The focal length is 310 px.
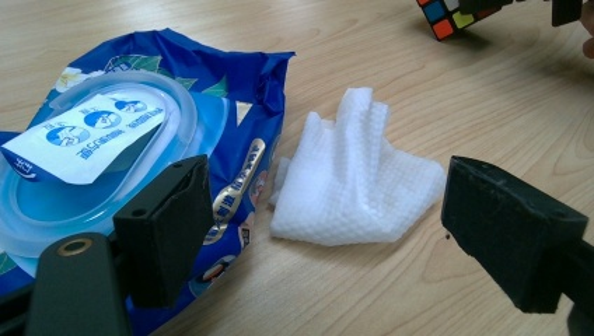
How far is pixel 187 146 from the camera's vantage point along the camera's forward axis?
0.465 feet

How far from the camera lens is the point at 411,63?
26.8 cm

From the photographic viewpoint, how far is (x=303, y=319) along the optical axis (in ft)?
0.43

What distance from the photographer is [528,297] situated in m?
0.07

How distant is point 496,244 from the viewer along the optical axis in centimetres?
7.5

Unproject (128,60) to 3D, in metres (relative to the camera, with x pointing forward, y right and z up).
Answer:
(0.189, -0.105, 0.067)

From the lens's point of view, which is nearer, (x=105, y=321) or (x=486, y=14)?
(x=105, y=321)

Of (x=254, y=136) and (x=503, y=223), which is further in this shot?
(x=254, y=136)

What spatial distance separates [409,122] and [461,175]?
5.49 inches

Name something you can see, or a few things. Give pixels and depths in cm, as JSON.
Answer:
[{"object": "crumpled white wet wipe", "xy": [353, 174], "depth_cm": 16.1}]

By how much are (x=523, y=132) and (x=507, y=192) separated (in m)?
0.19

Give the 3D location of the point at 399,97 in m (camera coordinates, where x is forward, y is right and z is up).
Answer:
(0.236, 0.080, 0.055)

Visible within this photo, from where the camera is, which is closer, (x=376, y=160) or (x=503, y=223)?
(x=503, y=223)

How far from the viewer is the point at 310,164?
0.571 ft

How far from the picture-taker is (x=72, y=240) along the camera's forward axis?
0.07 m

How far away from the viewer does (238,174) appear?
0.454 feet

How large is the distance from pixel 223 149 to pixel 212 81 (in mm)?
73

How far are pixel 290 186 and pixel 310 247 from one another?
3.3 centimetres
